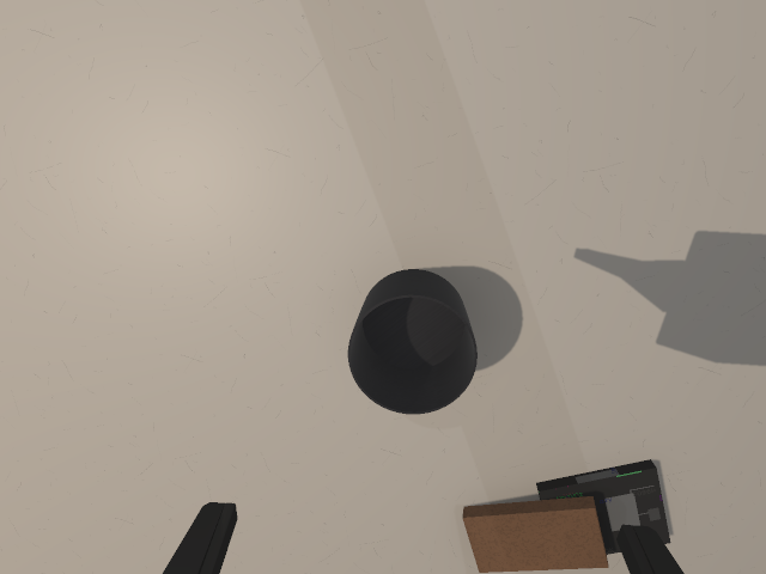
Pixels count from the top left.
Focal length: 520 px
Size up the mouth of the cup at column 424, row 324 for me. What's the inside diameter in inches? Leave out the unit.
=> 2.6
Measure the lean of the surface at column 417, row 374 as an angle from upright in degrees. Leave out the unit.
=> 2
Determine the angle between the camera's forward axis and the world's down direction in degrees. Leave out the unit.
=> 17
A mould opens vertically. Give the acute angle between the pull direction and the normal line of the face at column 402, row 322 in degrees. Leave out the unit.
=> 0
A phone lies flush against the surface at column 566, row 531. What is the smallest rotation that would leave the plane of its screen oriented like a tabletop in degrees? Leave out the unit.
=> 10
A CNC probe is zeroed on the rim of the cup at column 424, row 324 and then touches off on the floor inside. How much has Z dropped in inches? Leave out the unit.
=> 2.1
